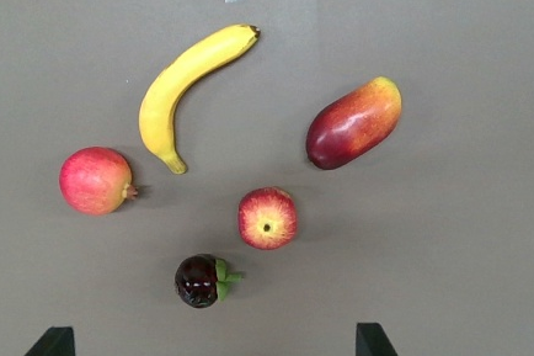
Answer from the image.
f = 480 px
Question: For a person standing opposite the camera and facing it, which side of the apple is the banana on from their point of view, left or right? Return JSON.
Answer: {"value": "right"}

Question: Using screen coordinates where y increases downward, is the dy needed to move a cursor from the apple to the banana negative or positive? Return JSON.
Answer: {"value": "negative"}

Question: Gripper shoves the banana sideways, camera view: which way does it go, right or left? Return JSON.
Answer: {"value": "left"}

Question: If this image loads line by line from the top down, which of the banana or the apple appears on screen first? Return JSON.
Answer: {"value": "the banana"}

